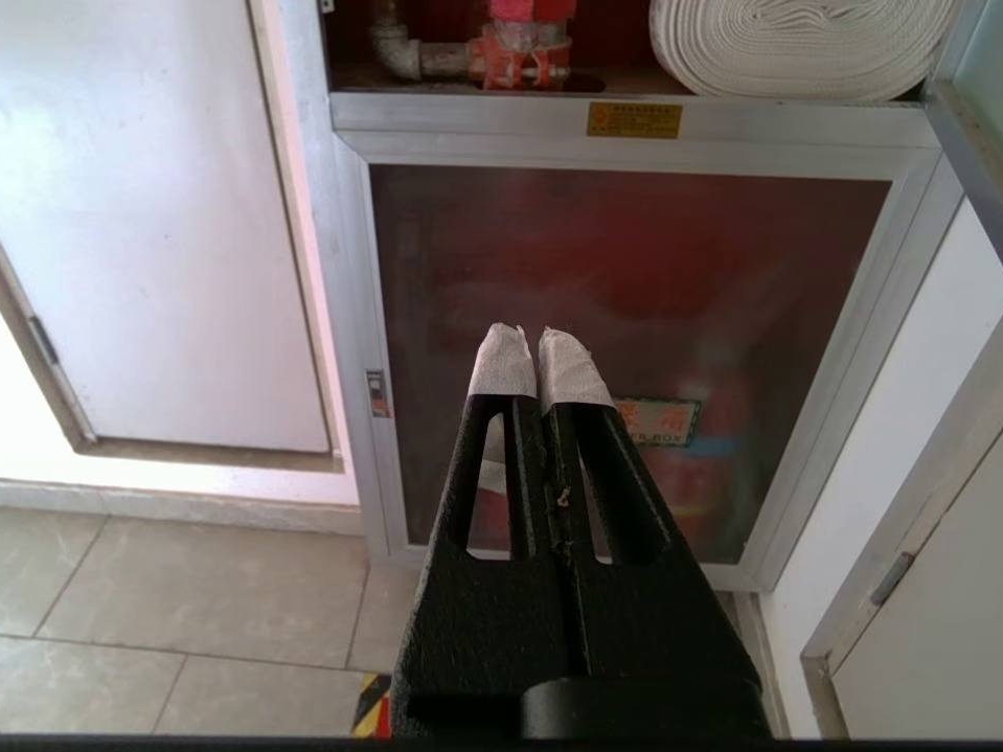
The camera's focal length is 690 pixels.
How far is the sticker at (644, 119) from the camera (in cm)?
69.8
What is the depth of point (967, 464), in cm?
71.5
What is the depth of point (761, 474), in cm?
99.9
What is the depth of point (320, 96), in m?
0.712
